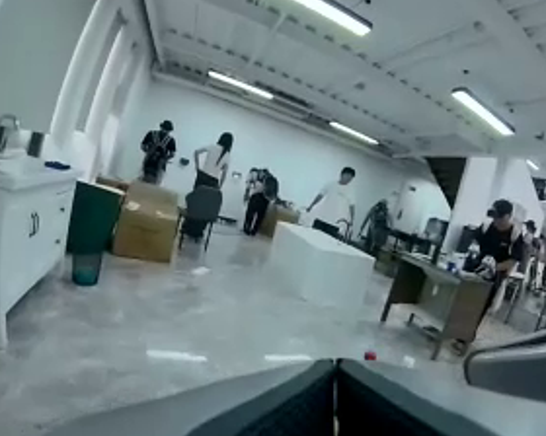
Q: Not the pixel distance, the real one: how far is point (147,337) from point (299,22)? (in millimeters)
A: ~3367 millimeters.
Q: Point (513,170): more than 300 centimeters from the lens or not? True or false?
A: True.
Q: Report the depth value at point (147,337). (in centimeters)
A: ~166.8 centimeters.
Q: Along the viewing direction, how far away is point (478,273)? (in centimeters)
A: ~200.5 centimeters.
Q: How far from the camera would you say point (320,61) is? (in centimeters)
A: ~375.9 centimeters.
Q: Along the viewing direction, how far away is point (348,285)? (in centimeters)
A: ~302.7 centimeters.
